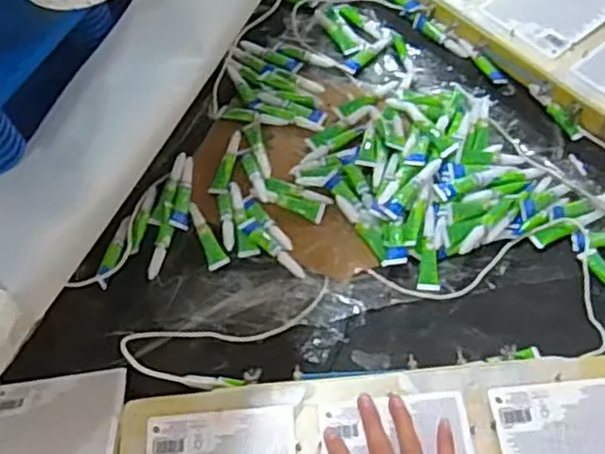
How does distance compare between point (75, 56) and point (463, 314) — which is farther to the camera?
point (463, 314)

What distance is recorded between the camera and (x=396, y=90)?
74.9 cm

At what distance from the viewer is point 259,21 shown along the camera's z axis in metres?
0.829

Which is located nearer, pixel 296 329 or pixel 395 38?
pixel 296 329

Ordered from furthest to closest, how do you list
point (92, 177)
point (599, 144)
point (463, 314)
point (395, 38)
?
point (395, 38) > point (599, 144) > point (463, 314) > point (92, 177)

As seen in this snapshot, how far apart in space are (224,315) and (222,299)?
0.017 meters

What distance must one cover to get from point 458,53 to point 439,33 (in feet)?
0.115

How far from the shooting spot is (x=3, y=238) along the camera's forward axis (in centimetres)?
48.3

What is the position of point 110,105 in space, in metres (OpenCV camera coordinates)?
(-0.158, -0.100, 0.559)

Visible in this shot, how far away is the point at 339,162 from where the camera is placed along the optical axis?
0.692m

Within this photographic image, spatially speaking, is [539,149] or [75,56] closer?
[75,56]

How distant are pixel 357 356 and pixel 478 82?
1.209 ft

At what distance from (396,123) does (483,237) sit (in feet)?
0.528

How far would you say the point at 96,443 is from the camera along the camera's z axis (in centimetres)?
54.9

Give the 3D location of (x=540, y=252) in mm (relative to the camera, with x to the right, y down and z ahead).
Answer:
(229, 24, 651)

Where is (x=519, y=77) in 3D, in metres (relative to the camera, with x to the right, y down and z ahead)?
(0.245, -0.169, 0.756)

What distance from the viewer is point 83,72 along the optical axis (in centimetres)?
56.6

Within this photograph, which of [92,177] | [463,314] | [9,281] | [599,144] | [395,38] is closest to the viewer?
[9,281]

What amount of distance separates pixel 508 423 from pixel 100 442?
0.321 metres

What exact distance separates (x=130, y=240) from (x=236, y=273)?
112 millimetres

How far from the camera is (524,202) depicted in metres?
0.663

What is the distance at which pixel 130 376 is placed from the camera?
60.1cm

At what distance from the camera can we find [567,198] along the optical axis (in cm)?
66.8
